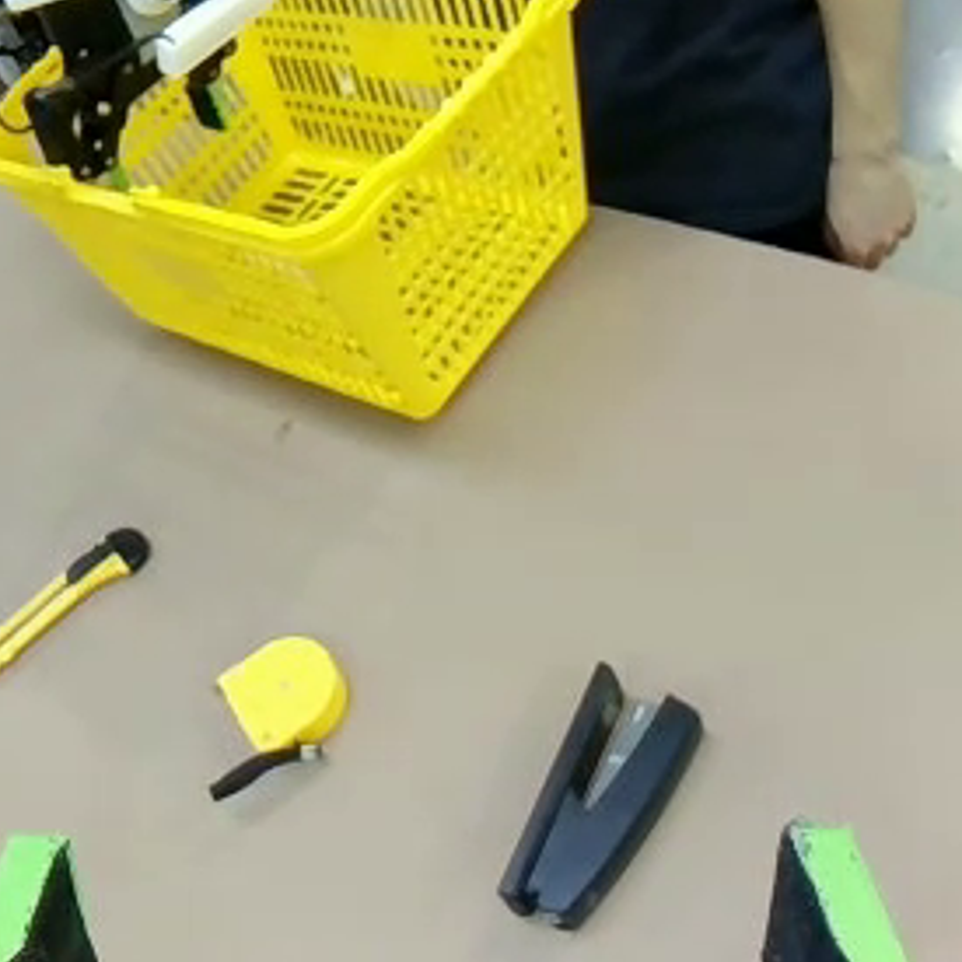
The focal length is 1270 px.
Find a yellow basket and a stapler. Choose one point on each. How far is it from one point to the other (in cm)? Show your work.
Yellow basket: pixel (386, 201), depth ≈ 59.5 cm
Stapler: pixel (627, 750), depth ≈ 56.9 cm
Gap across the image ≈ 28.1 cm
Depth gap = 59.5 - 56.9 = 2.6 cm
Distance = √(gap across the image² + depth gap²) = √(28.1² + 2.6²) = 28.2 cm
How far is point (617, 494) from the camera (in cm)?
67.2
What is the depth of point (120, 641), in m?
0.728
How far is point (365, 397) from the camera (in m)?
0.746
